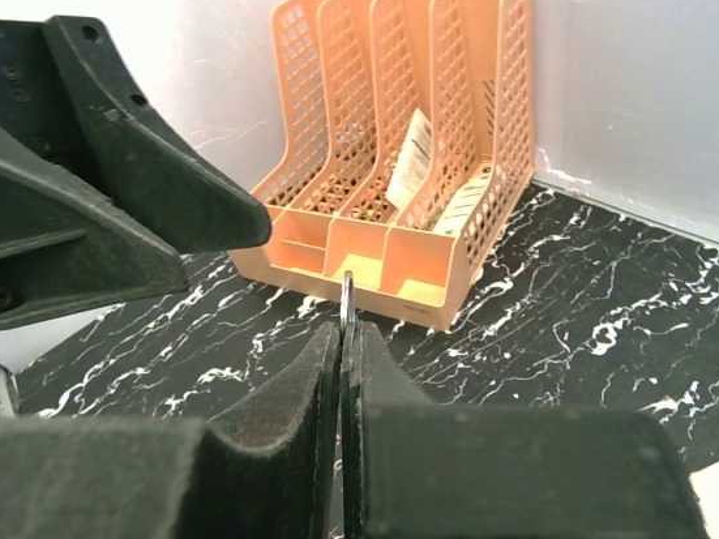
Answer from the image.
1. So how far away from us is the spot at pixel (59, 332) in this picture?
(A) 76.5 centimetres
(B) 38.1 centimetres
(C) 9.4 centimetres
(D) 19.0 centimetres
(A)
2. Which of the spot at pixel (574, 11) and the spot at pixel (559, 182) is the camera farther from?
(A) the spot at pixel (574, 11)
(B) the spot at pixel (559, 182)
(B)
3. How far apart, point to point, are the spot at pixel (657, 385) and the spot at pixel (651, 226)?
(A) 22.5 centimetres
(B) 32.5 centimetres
(A)
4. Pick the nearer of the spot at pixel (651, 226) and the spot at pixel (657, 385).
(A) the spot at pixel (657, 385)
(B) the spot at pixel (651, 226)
(A)
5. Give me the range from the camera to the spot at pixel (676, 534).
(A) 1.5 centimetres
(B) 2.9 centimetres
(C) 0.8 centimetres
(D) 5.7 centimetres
(B)
